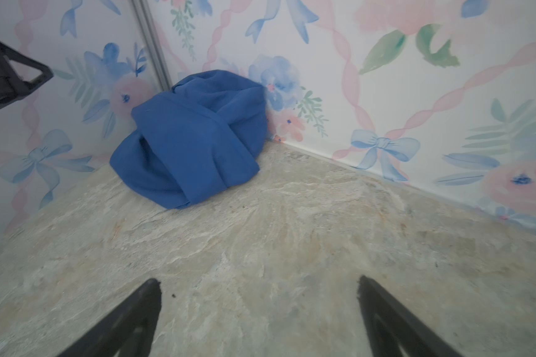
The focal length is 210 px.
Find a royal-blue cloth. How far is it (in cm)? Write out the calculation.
Position in the image: (190, 151)
Opposite edges: (117, 173), (265, 107)
Size in the image = sqrt((265 - 117)**2 + (173 - 107)**2) = 162 px
Actual size ~ 38.9 cm
Distance from the camera = focal length * actual size / size in the image = 210 * 38.9 / 162 = 50.4 cm
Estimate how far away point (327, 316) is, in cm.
33.9
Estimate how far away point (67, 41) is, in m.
0.477
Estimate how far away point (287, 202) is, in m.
0.481
